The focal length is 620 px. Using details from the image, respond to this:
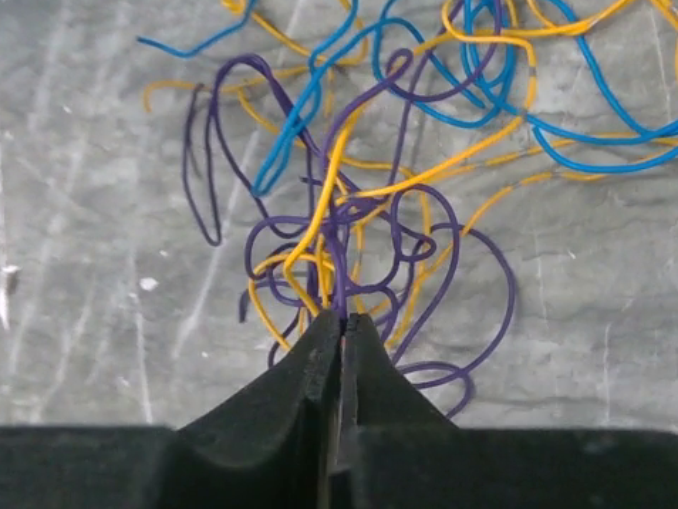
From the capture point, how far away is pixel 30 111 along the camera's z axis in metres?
0.274

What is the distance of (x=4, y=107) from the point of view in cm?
28.0

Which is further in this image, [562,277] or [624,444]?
[562,277]

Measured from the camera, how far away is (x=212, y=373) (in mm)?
253

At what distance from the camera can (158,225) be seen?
0.254 meters

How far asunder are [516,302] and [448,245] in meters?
0.029

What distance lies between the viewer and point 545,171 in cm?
19.1

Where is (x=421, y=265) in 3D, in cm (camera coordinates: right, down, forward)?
(2.8, 0.4, 21.1)

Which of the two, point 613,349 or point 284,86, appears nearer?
point 613,349

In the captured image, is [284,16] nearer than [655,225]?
No

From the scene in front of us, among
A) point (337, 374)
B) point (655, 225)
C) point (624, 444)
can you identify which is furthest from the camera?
point (655, 225)

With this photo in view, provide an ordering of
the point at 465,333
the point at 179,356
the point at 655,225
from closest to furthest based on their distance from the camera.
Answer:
1. the point at 655,225
2. the point at 465,333
3. the point at 179,356

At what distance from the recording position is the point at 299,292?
0.692ft

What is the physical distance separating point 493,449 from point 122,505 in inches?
0.76

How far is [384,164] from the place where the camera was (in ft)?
0.694

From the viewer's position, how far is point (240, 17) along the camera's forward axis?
8.91 inches

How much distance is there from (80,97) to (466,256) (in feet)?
0.572

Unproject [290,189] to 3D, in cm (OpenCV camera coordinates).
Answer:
(-1.7, -2.4, 22.7)

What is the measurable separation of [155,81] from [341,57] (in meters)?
0.080

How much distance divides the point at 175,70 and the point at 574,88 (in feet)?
0.486

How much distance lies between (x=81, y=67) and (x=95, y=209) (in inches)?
2.33

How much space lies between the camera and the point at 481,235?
20.1cm

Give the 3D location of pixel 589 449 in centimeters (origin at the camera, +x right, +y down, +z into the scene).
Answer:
(1.3, 1.0, 3.2)
